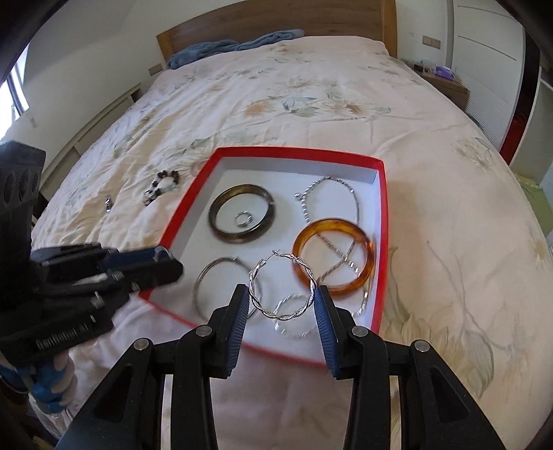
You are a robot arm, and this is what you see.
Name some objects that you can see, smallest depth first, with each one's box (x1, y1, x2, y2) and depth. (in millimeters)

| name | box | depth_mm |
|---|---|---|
| amber bangle | [292, 218, 375, 296] | 204 |
| silver chain necklace | [294, 176, 360, 280] | 237 |
| red and white box | [144, 147, 388, 364] | 259 |

